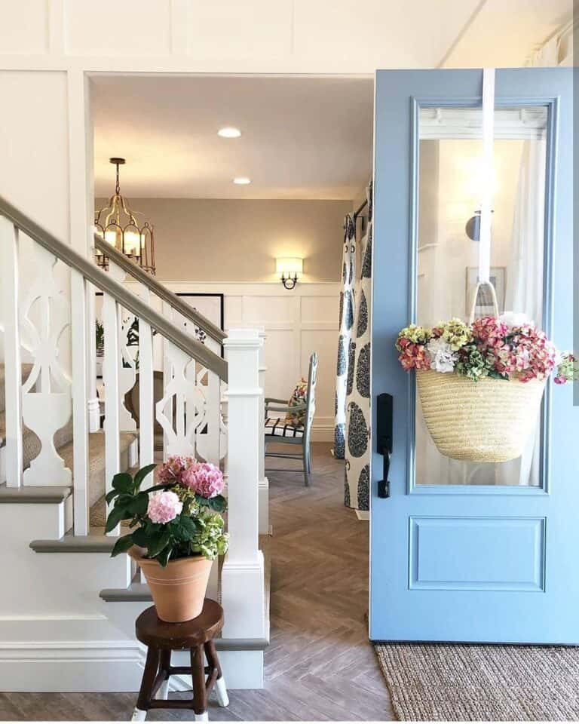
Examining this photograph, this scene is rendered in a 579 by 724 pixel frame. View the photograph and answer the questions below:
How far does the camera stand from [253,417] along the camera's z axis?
2.10 metres

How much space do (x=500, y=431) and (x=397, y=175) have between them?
3.58 ft

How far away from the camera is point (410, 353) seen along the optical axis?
87.8 inches

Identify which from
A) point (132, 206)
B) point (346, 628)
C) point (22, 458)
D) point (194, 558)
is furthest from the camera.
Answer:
point (132, 206)

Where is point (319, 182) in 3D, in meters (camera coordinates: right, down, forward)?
(0.29, -1.75, 5.86)

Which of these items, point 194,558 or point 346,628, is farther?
point 346,628

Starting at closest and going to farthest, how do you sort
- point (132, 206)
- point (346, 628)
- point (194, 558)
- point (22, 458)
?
point (194, 558) < point (22, 458) < point (346, 628) < point (132, 206)

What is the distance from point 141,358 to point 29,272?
121cm

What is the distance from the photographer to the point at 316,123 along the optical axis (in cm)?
390

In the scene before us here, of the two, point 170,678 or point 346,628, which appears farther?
point 346,628

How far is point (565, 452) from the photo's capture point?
2467mm

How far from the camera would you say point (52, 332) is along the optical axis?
9.61ft

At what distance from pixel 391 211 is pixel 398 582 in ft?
4.97

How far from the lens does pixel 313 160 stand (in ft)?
16.4

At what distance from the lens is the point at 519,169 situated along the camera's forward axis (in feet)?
8.20

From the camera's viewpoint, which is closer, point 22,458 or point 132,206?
point 22,458

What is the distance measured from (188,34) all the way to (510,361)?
2.17m

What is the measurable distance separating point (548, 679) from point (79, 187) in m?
2.89

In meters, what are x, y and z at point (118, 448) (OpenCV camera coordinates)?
(-0.61, 0.31, 2.16)

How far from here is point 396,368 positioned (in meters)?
2.47

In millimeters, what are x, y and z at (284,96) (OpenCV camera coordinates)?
(-27, -1468, 3344)

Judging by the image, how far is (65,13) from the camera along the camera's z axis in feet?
9.38

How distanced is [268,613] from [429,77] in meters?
2.32
